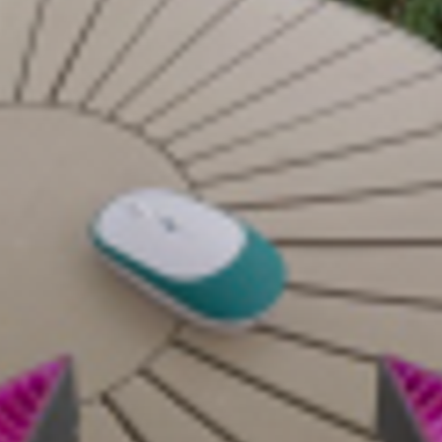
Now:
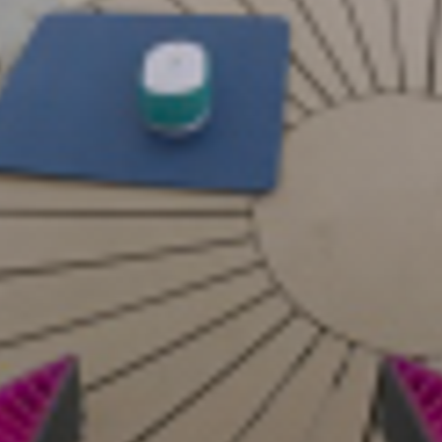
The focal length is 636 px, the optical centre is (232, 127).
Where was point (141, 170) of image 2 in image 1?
out of view
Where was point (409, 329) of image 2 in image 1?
out of view
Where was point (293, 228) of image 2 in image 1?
out of view
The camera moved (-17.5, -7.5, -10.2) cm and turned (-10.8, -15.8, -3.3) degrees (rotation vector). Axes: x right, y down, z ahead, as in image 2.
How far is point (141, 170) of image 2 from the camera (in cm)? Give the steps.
Same point in image 1: out of view, so can't triangulate
Estimated depth ≈ 49.2 cm
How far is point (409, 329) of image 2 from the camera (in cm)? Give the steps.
Same point in image 1: out of view, so can't triangulate
Estimated depth ≈ 39.7 cm
